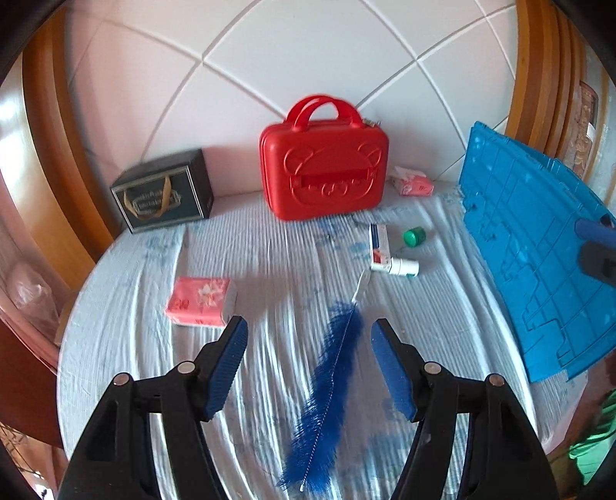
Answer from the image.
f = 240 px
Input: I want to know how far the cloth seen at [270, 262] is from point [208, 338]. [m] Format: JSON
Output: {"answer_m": 0.204}
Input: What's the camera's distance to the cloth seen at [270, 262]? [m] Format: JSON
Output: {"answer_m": 0.498}
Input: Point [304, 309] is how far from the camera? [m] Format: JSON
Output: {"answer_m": 0.416}
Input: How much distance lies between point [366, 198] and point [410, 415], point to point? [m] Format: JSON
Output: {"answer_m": 0.555}
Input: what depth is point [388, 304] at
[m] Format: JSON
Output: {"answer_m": 0.418}
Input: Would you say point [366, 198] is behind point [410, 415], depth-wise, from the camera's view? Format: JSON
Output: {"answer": true}
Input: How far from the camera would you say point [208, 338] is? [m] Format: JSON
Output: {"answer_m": 0.374}
